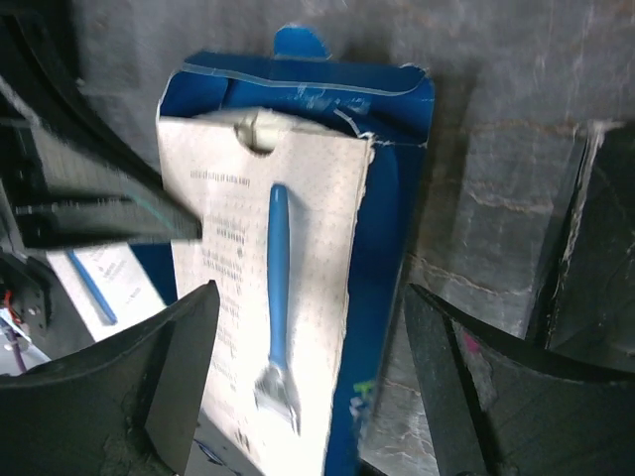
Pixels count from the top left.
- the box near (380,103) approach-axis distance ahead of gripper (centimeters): 5
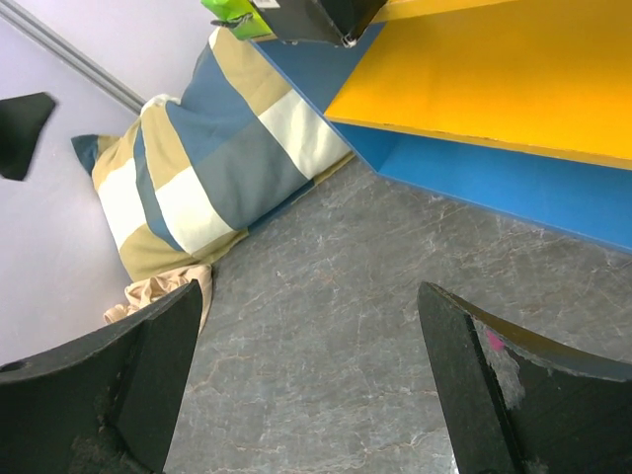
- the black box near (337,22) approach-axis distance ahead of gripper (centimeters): 16
